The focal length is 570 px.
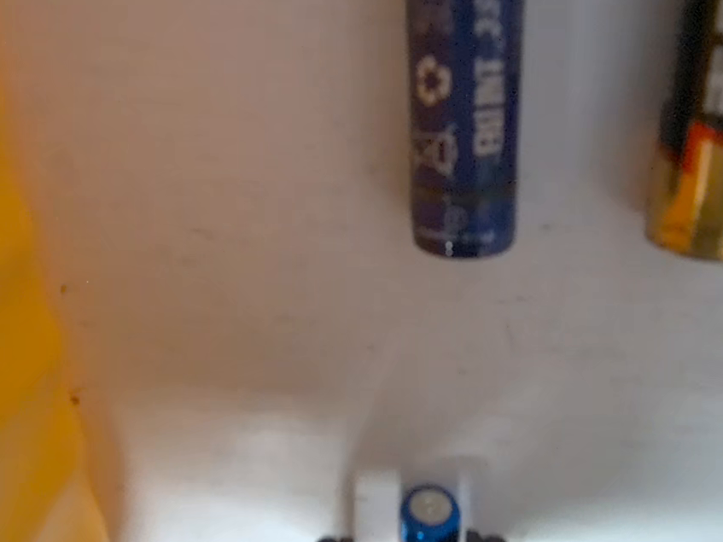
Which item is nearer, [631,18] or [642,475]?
[631,18]

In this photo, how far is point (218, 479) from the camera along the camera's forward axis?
10.0 centimetres

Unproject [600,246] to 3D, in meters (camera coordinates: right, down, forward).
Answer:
(0.034, -0.003, 0.079)

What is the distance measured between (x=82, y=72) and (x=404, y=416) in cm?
6.4

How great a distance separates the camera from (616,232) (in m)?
0.078

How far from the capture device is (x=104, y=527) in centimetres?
10.4

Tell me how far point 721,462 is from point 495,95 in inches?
2.82

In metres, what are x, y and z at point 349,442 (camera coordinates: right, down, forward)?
(-0.001, 0.026, 0.095)

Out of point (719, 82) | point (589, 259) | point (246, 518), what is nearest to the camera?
point (719, 82)

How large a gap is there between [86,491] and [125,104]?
0.197ft

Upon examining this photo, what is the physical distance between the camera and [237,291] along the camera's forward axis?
8.5cm

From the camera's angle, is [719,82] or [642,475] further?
[642,475]

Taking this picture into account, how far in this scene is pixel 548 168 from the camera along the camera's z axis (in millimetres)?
75

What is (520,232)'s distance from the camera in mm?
79

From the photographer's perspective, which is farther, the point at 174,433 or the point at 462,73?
the point at 174,433

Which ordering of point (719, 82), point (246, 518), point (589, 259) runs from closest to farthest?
point (719, 82)
point (589, 259)
point (246, 518)

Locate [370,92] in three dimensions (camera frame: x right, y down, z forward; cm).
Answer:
(0.2, -2.1, 7.2)

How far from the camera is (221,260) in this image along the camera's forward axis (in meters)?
0.083

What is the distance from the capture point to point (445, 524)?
94 millimetres

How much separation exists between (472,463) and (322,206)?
0.156 ft

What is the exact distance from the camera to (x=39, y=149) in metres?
0.077

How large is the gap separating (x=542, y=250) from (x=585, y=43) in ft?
0.086
